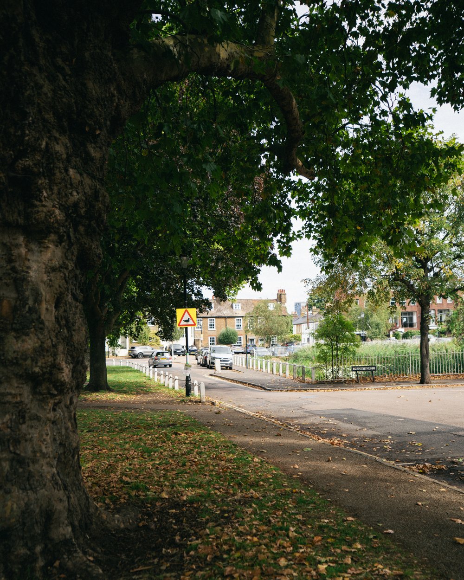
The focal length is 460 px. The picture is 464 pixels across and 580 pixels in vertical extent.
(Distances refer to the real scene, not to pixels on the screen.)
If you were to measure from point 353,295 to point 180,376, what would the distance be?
1414 centimetres

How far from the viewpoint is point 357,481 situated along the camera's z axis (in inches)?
259

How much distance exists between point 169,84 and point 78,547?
8.62m

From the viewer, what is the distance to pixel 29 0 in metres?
3.75

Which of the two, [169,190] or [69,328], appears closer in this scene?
[69,328]

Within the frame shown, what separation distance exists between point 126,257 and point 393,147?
9157mm

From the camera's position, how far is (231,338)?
71812mm

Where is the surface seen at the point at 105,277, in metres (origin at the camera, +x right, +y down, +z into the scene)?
(-4.24, -0.43, 15.48)

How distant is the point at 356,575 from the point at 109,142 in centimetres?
444

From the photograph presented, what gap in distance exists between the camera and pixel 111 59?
439cm

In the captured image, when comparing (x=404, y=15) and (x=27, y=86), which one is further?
(x=404, y=15)

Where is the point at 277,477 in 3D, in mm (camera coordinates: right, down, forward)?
(648, 2659, 6547)

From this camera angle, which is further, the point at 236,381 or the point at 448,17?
the point at 236,381

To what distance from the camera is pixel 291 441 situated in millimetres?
9438

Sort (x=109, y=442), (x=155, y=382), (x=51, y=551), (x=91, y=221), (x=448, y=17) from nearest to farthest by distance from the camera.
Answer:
(x=51, y=551), (x=91, y=221), (x=448, y=17), (x=109, y=442), (x=155, y=382)

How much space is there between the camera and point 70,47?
404 cm

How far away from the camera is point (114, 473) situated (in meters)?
6.48

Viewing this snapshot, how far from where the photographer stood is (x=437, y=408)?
1427cm

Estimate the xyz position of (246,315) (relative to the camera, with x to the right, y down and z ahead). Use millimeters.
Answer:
(1861, 3325, 60750)

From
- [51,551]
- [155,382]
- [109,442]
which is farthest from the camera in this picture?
[155,382]

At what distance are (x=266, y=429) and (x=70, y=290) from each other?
8.02 meters

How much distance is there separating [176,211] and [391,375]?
21.7 m

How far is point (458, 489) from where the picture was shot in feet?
20.4
